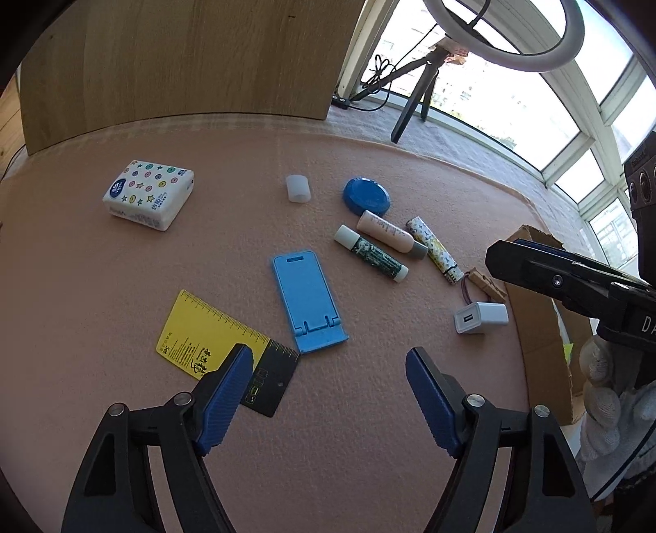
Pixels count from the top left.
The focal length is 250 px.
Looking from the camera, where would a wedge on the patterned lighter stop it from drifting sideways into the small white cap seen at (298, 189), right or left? left
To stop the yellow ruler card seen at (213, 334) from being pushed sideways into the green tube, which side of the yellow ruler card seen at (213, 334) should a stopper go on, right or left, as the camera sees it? right
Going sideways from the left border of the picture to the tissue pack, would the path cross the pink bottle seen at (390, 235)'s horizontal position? no
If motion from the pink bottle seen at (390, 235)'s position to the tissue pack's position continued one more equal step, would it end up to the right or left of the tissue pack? left
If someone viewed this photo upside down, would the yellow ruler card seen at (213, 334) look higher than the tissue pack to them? yes
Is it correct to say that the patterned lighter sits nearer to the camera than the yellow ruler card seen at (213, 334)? no
